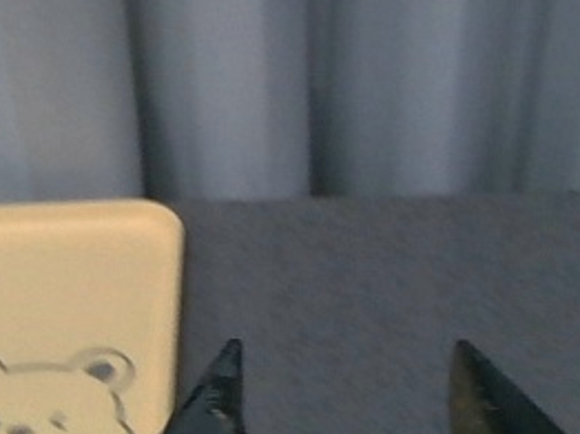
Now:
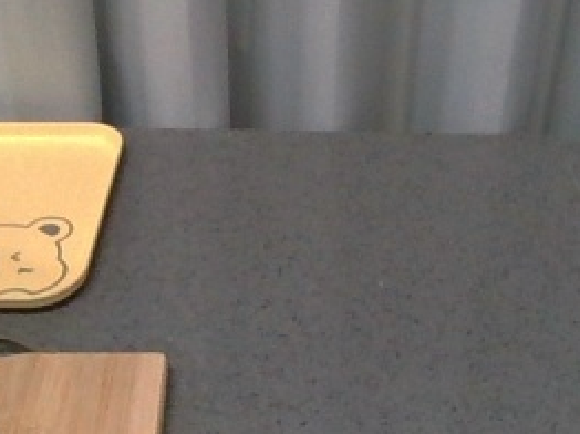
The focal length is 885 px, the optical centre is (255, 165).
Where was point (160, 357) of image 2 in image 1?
out of view
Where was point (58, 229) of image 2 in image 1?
[113, 370]
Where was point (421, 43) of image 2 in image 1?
[554, 75]
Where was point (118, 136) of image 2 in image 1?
[174, 217]
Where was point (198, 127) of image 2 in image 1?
[272, 197]
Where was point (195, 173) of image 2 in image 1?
[283, 268]
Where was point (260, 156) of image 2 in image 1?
[362, 236]
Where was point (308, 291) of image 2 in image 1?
out of view
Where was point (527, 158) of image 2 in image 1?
out of view
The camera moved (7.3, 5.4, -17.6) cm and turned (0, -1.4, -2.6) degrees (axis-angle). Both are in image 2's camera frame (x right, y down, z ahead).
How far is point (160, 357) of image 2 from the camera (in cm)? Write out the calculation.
Same point in image 1: out of view, so can't triangulate
Depth ≈ 48.8 cm
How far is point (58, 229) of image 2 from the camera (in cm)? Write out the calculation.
Same point in image 1: (113, 370)
Lens distortion: small
With the camera's turn undone = (113, 370) rotated by (0, 1.4, 2.6) degrees = (126, 363)
Parallax in y = 363 - 229 = 134 px
Pixels from centre = 363 - 165 = 198 px
Depth = (focal length * move down - pixels from centre * move ahead) / parallax = (885 * 5.4 - 198 * (-17.6)) / 134 = (4779 - (-3484.8)) / 134 = 8263.8 / 134 = 61.7 cm
